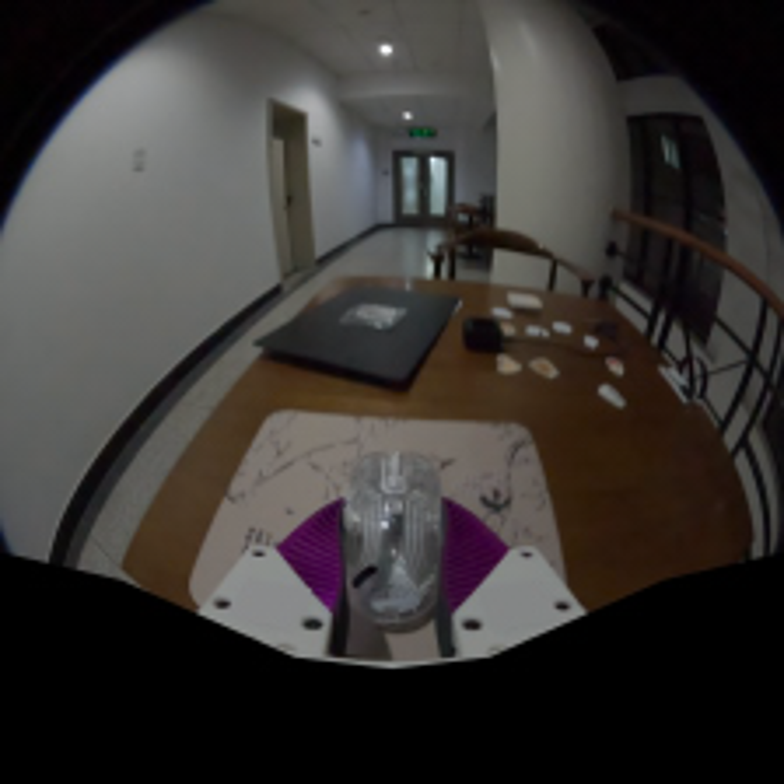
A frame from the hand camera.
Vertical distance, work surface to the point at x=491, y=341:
0.6 in
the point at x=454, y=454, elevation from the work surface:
0.0 in
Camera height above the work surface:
7.9 in
